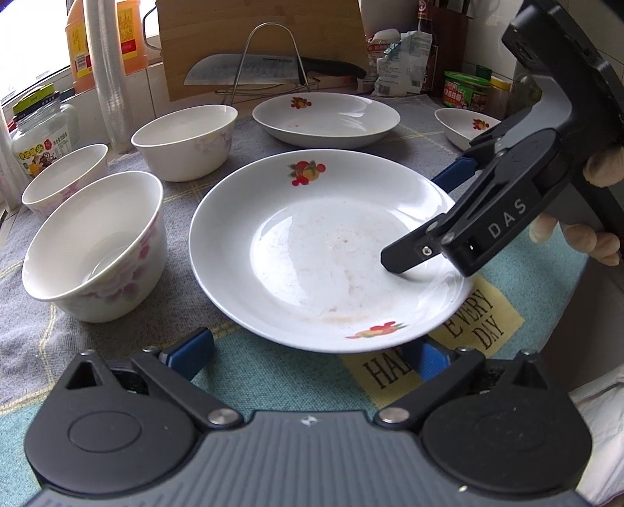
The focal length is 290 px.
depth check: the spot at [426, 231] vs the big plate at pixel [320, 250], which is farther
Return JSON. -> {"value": "big plate at pixel [320, 250]"}
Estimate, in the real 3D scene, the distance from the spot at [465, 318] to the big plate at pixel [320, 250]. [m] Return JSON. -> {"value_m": 0.10}
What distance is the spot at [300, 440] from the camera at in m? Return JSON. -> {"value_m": 0.05}
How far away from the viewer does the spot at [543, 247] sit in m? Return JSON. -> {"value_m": 0.21}
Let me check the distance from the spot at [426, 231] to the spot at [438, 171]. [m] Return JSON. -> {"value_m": 0.19}
